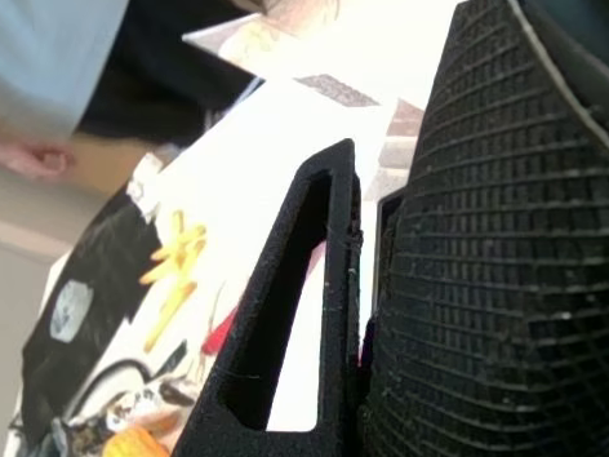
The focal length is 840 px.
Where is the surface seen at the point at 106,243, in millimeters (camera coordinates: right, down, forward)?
(-232, 18, 1011)

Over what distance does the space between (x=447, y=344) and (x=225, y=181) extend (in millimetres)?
733

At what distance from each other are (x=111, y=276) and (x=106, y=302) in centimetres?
3.0

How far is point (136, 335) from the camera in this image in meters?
0.837

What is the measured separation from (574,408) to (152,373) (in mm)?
735

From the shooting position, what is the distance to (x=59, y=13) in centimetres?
145.0

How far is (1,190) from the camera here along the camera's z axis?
2414mm

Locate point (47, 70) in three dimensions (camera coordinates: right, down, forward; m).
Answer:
(-0.433, -0.268, 1.449)

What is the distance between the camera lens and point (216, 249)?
29.66 inches

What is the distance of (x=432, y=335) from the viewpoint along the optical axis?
2.69 inches

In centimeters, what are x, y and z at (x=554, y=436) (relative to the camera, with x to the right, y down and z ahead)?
(1.9, 1.6, 6.3)

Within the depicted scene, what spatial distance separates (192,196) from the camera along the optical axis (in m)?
0.838

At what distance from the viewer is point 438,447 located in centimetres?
7.1

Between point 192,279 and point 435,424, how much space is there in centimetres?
70.6

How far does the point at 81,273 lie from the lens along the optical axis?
3.416 ft

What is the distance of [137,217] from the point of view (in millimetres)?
951
